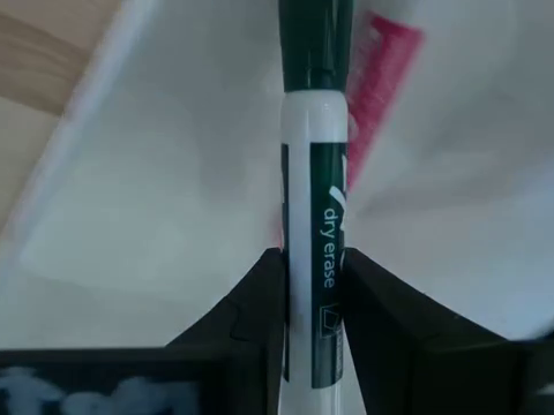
[request] Need depth of pixel x=252, y=307 from the camera.
[reply] 70 millimetres.
[request] distance pixel x=70, y=183 and pixel x=252, y=307
[reply] 94 millimetres.
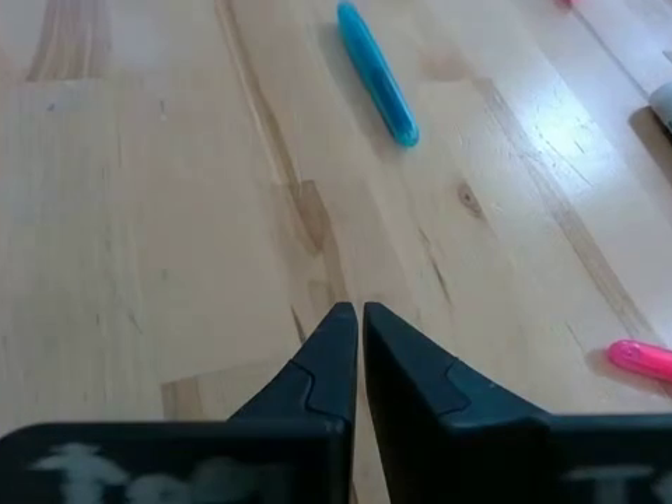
[request] Need depth of pixel x=531, y=252 from the camera.
[reply] 183 millimetres.
[request] distance pixel x=256, y=189 and pixel x=293, y=333
[reply] 57 millimetres.
